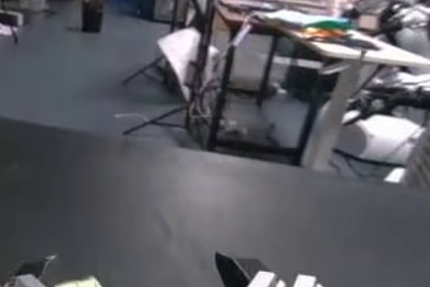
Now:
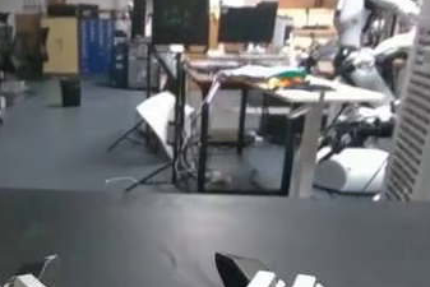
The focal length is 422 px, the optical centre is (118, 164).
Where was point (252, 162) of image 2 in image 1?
[270, 115]
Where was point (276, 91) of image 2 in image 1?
[312, 42]
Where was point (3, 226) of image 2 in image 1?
out of view
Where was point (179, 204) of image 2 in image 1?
[183, 162]
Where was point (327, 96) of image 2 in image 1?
[368, 54]
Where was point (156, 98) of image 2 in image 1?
[179, 34]
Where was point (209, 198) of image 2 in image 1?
[218, 158]
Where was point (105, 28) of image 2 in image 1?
out of view
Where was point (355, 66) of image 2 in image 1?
[403, 25]
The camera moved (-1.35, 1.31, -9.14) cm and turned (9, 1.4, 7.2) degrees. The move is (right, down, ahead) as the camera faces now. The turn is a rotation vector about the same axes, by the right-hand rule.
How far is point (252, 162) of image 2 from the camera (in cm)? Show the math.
Same point in image 1: (270, 115)
Lens distortion: small
Corrected for the turn = (270, 115) rotated by (-9, -1.4, -7.2) degrees = (254, 164)
Parallax in x = 254 − 252 = 2 px, too small to triangulate
Depth by eye ≈ 323.8 cm
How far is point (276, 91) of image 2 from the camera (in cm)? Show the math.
Same point in image 1: (312, 42)
Lens distortion: small
Corrected for the turn = (312, 42) rotated by (-9, -1.4, -7.2) degrees = (281, 91)
Parallax in x = 281 − 276 = 5 px, too small to triangulate
Depth by eye ≈ 156.9 cm
